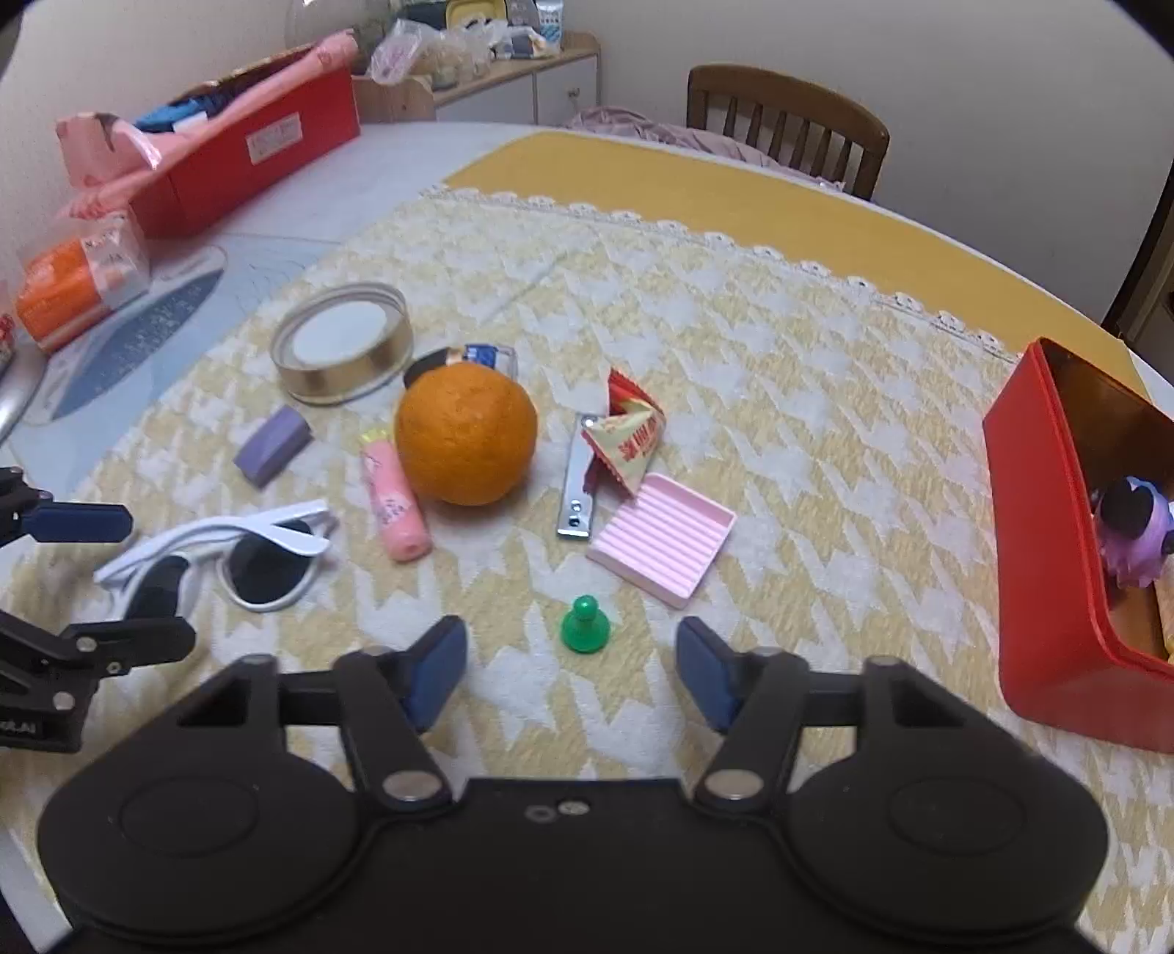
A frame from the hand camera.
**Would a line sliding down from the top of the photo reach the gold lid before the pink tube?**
yes

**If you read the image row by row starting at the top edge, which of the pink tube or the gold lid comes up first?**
the gold lid

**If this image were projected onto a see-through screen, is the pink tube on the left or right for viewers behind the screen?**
right

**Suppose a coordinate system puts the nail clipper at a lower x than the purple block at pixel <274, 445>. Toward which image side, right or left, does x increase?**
left

